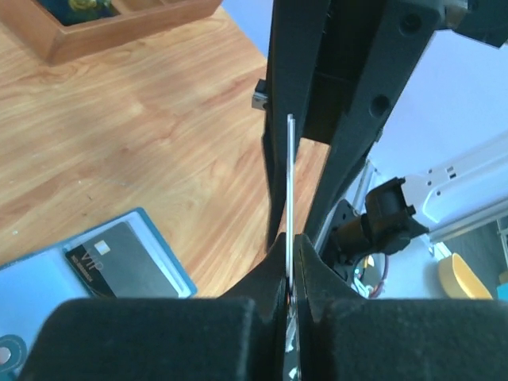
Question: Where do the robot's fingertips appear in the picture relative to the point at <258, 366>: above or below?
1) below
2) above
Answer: 2)

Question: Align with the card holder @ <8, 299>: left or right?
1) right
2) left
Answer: 2)

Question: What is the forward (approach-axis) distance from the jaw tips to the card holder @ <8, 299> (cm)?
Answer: 0.9 cm

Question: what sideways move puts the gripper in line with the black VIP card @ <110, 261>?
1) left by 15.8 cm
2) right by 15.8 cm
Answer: 1)

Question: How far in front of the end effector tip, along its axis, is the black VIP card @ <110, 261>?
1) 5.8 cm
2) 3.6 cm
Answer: 1)

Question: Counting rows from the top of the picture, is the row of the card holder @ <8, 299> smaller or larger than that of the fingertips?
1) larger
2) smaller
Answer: 1)

